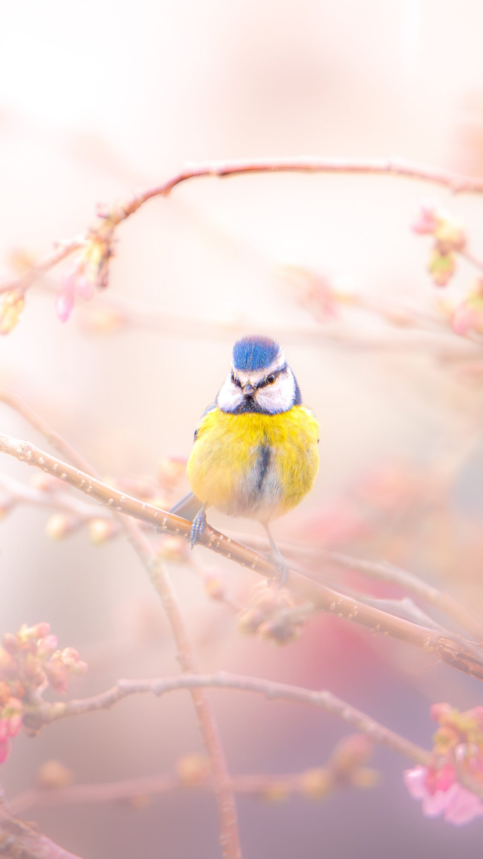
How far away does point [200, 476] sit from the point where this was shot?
0.534 meters
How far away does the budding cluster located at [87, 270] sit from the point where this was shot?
0.414 meters
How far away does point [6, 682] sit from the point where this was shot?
0.393 meters
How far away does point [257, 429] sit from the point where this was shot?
0.549 meters
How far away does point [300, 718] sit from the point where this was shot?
0.607 meters
